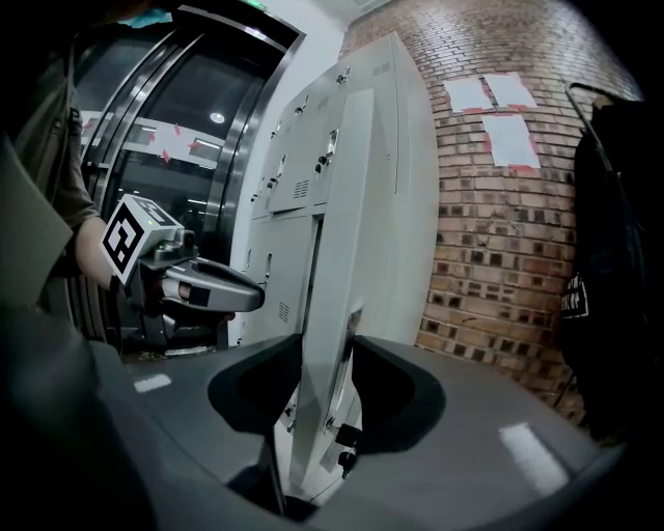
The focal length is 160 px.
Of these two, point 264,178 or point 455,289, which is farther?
point 264,178

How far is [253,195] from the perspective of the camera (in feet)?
2.706

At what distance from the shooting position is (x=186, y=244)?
0.153m

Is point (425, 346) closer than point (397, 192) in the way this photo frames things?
No

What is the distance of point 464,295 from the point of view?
484 millimetres

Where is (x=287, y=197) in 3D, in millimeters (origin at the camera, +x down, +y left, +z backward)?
(-253, 172, -571)

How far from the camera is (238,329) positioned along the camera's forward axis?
933 mm

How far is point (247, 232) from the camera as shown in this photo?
911mm

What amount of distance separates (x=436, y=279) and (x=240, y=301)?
2.154 ft

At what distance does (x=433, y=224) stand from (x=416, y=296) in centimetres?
26.3

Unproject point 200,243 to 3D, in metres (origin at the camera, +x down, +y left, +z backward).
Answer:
(-0.127, 0.858, -0.845)

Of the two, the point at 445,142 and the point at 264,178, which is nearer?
the point at 445,142

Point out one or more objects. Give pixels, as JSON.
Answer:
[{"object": "door", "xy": [347, 260]}, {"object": "black garment", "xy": [612, 260]}]

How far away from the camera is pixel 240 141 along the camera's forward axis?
839 millimetres

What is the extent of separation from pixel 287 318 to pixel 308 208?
385 mm

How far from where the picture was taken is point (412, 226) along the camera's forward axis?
0.315m

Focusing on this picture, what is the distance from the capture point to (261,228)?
75.3 centimetres

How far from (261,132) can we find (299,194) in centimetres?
81.1
